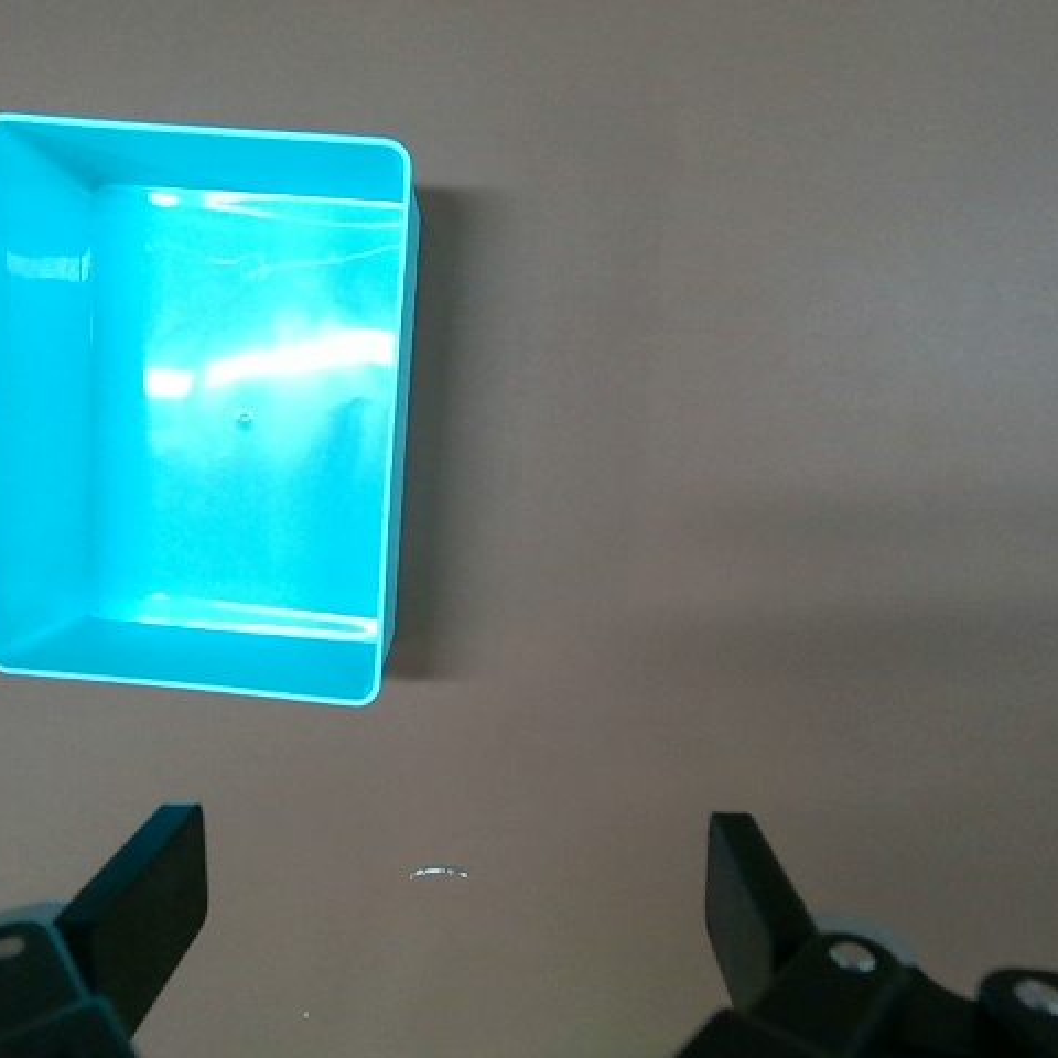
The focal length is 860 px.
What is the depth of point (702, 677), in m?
0.602
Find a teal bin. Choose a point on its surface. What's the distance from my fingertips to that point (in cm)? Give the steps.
Where the fingertips would meet: at (458, 861), depth ≈ 16.4 cm
Teal bin: at (3, 397), depth ≈ 50.0 cm
Ahead = object depth − fingertip depth = 50.0 − 16.4 = 33.6 cm
Right of the fingertips ≈ -29.0 cm
Down from the fingertips ≈ -14.5 cm
Straight-line distance = √(ahead² + right² + down²) = √(33.6² + (-29.0)² + (-14.5)²) = 46.7 cm
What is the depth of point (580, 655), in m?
0.602
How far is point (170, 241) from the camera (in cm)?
57.2
